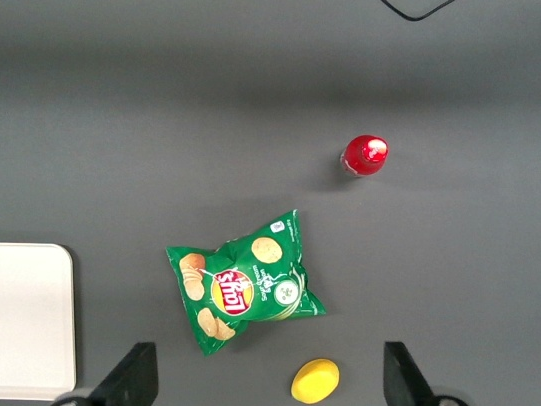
Q1. Along the viewing direction, how far away is pixel 429,89?
A1. 582 millimeters.

Q2. What depth does the camera see pixel 153,211 at?
A2. 605 millimeters.

Q3. What's the as-the-crow-flies distance from pixel 300,237 to pixel 153,211?
A3. 223 millimeters.

Q4. Quick one: depth of pixel 252,373?
A4. 613 millimeters.

Q5. What depth would a depth sensor at the camera report for pixel 303,299?
A5. 553 millimeters.

Q6. Is the camera more than 1000 millimeters away from pixel 245,97? (yes/no)
A6. No.

Q7. distance from camera to pixel 332,281?
A7. 599 millimeters.

Q8. Estimate depth: pixel 300,237.
A8. 584 millimeters.

